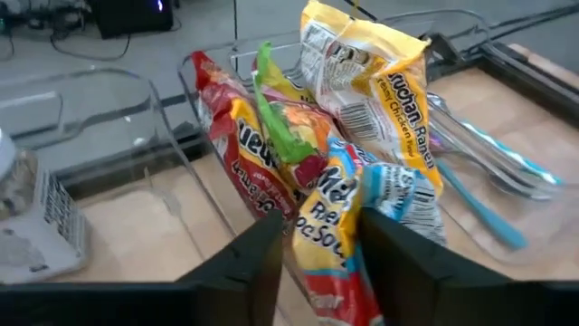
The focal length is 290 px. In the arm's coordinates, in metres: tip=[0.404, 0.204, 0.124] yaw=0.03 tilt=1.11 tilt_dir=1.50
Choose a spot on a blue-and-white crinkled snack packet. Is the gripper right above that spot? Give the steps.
Blue-and-white crinkled snack packet: pixel (397, 196)
Where the gripper would land: (319, 217)
Offset right in the image: about 0.024 m
Offset up in the image: about 0.002 m
Image right, in the arm's axes = (cos(yaw), sin(yaw)) = (cos(0.03), sin(0.03)) = (1.000, 0.030)
Image up, in the arm's axes = (-sin(yaw), cos(yaw)) = (-0.030, 1.000)
Move = offset right * image right + offset up * image up = 0.024 * (1.000, 0.030) + 0.002 * (-0.030, 1.000) = (0.024, 0.003) m
New position = tip + move = (0.404, 0.204) + (0.024, 0.003) = (0.428, 0.207) m
Distance to move = sqrt(0.024^2 + 0.003^2) = 0.024 m
Lined up (within 0.02 m)? 0.024 >= 0.02, so no
